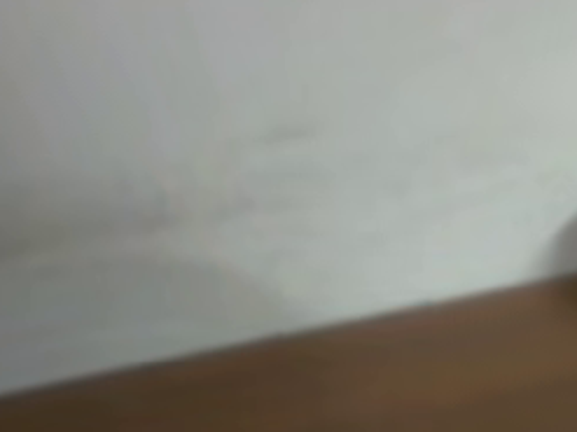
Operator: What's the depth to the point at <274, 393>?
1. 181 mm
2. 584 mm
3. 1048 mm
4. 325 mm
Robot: 2
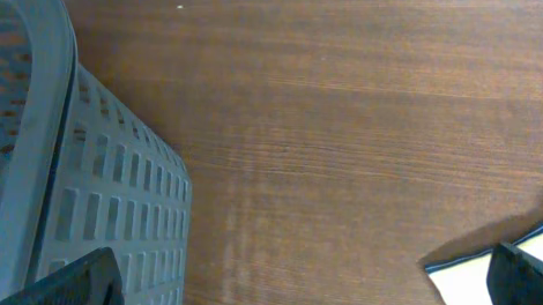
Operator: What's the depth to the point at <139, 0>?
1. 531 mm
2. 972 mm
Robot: 1
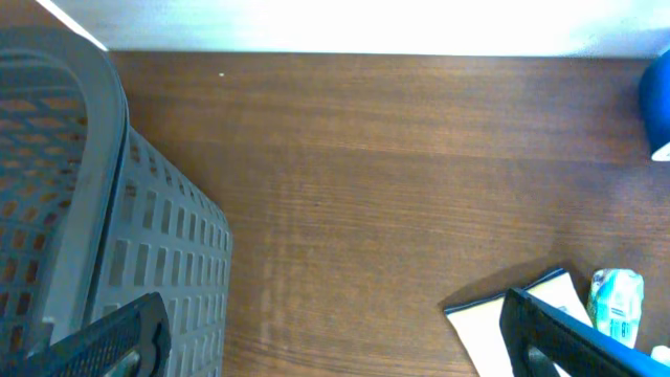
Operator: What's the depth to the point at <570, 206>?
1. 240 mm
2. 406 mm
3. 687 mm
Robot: 2
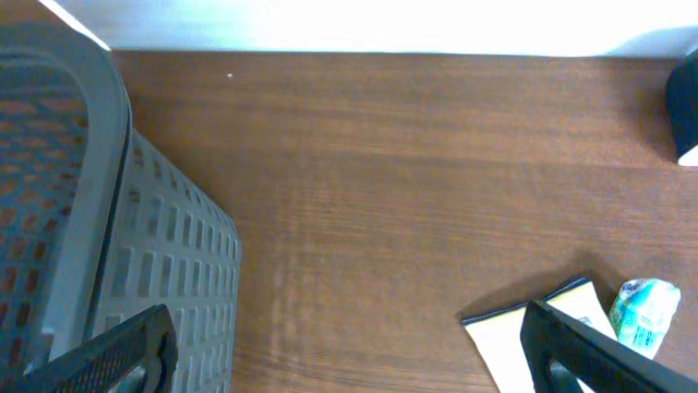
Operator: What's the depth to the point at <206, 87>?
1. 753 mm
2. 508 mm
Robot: 2
